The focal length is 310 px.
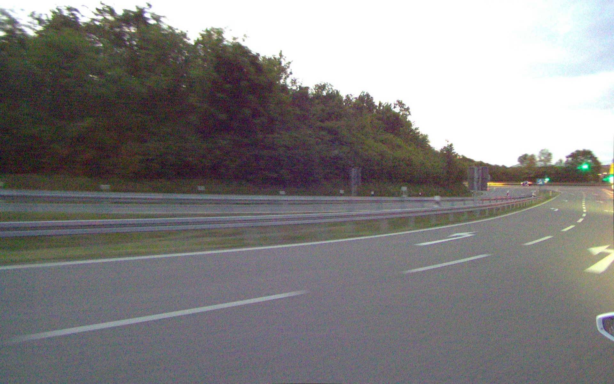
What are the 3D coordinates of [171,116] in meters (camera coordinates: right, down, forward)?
(-10.72, -5.77, 24.42)

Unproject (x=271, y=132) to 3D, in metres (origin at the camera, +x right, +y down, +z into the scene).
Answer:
(-3.37, -5.28, 28.05)

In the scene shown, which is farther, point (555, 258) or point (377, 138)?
point (377, 138)

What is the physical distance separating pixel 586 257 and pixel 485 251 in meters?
2.33

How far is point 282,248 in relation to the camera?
8.46 m

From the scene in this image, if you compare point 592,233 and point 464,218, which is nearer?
point 592,233

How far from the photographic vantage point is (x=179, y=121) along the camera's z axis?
75.1ft

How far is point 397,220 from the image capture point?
1554 cm

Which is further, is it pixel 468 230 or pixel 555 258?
pixel 468 230

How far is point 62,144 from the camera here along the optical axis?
20.0m

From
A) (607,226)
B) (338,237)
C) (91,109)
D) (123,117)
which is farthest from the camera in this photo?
(91,109)

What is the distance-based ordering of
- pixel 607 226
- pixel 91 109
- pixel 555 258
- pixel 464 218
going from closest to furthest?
pixel 555 258, pixel 607 226, pixel 464 218, pixel 91 109

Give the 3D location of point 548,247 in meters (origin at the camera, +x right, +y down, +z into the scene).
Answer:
(7.02, 1.48, 9.22)

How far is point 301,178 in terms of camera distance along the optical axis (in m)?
28.4

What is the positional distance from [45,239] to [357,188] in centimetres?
2461

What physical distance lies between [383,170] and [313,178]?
13.0m

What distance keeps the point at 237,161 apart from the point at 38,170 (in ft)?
41.4

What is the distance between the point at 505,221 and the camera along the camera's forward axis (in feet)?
55.7

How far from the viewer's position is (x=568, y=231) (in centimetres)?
1295

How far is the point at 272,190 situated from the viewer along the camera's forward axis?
25878 mm

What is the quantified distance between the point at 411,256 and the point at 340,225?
5.85 metres

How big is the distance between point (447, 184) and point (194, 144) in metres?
45.8

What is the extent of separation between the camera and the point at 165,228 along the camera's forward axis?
324 inches
